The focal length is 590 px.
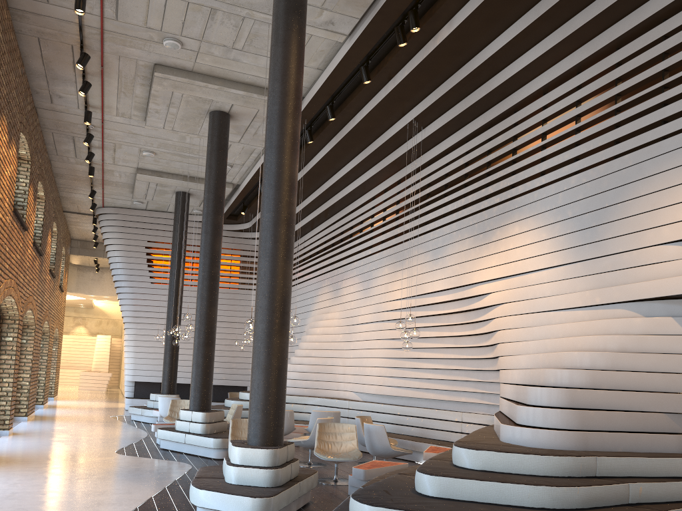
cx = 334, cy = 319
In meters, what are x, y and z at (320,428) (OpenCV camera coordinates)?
(-0.19, 1.53, 8.22)

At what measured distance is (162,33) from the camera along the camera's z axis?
832cm

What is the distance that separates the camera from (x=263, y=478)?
5595 millimetres

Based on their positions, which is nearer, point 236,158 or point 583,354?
point 583,354

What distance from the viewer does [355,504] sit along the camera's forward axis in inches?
171

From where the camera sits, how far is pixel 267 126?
6.24 metres

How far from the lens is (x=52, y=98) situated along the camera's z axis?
1055 cm

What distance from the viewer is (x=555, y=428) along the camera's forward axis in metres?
5.27

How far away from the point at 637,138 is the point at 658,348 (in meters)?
2.23

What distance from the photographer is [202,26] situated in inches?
319

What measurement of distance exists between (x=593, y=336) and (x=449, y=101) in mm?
4525

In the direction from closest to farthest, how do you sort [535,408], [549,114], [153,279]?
[535,408] → [549,114] → [153,279]

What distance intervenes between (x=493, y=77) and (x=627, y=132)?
237 centimetres

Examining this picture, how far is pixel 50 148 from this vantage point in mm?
13061

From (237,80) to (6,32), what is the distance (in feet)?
10.8

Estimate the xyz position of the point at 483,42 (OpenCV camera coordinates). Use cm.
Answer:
(191, -354, 751)

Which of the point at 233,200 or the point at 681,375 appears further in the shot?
the point at 233,200

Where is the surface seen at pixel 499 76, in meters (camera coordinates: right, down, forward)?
(2.21, -3.23, 7.83)

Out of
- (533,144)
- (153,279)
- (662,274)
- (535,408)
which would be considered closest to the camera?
(535,408)

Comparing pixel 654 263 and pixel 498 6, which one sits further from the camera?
pixel 498 6

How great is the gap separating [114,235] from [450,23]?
526 inches

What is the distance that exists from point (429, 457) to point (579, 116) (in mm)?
4990

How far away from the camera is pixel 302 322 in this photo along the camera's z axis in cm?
1607
